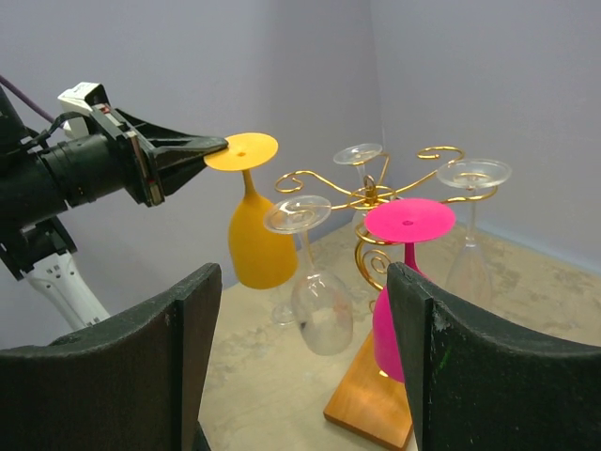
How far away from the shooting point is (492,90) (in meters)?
0.720

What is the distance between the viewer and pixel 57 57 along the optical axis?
2.026 ft

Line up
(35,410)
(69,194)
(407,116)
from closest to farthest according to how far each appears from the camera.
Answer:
1. (35,410)
2. (69,194)
3. (407,116)

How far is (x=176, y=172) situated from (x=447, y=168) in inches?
10.90

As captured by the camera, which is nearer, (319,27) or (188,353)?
(188,353)

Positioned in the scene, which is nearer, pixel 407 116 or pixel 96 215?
pixel 96 215

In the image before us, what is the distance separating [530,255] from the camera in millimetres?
750

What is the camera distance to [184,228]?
830 millimetres

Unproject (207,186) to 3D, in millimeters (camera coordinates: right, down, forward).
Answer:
(-223, -99, 825)

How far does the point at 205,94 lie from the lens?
75.8cm

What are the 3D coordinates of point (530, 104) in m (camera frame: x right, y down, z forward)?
(0.412, -0.232, 0.673)

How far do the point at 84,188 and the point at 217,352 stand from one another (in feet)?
1.530

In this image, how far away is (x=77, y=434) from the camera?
2.44 inches

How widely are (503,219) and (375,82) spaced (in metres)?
0.470

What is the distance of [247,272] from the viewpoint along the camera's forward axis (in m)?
0.429

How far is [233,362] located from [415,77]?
29.19 inches

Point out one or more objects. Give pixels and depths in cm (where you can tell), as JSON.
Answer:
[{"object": "table", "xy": [526, 272], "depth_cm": 71.0}, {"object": "gold wine glass rack", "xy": [371, 193]}]

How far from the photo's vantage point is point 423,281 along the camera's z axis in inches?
4.69
